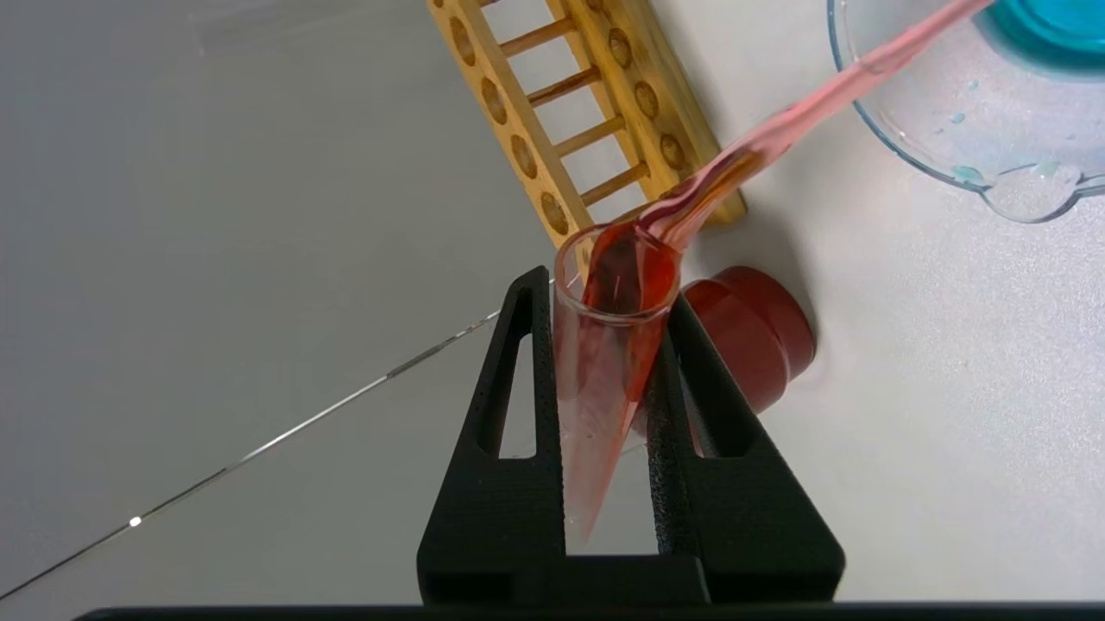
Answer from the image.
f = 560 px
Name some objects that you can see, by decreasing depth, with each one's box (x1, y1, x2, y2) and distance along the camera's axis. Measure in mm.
- wooden test tube rack: [427, 0, 719, 248]; 282 mm
- red plastic cap: [685, 267, 815, 413]; 271 mm

